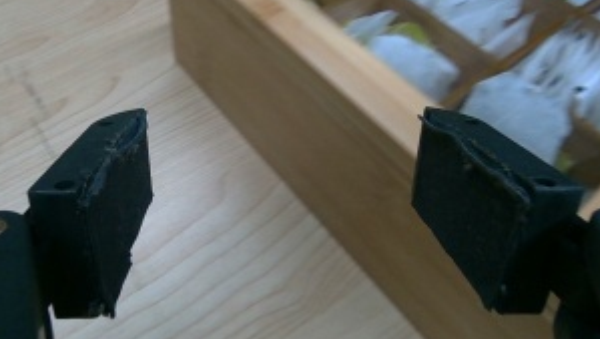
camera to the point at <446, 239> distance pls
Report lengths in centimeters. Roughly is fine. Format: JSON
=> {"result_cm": 10}
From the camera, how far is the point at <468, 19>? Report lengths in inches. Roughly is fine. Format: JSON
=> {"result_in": 9}
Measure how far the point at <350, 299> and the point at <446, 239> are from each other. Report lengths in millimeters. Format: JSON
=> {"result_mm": 116}
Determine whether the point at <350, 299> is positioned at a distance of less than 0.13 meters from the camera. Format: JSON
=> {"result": false}
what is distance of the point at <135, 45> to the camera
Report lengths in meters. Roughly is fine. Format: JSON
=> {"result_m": 0.27}
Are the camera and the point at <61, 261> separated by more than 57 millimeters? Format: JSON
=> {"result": true}
